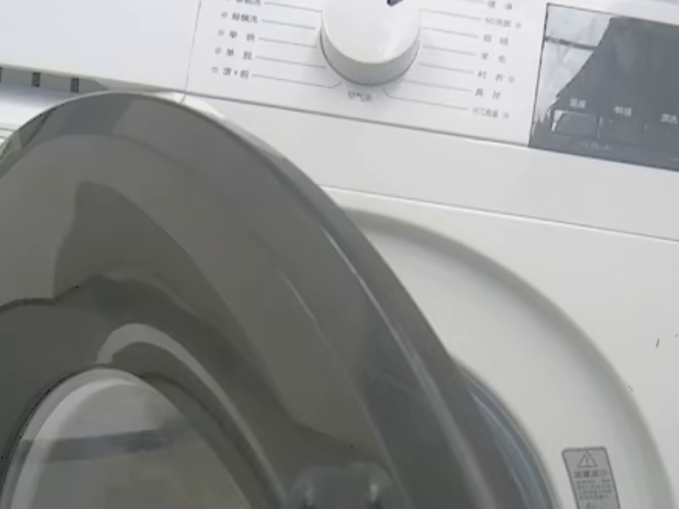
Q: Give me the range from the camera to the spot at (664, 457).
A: roughly 16.8 inches
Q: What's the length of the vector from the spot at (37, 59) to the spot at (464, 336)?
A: roughly 11.7 inches
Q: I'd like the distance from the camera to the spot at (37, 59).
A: roughly 18.6 inches
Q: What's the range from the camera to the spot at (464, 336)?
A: roughly 17.3 inches
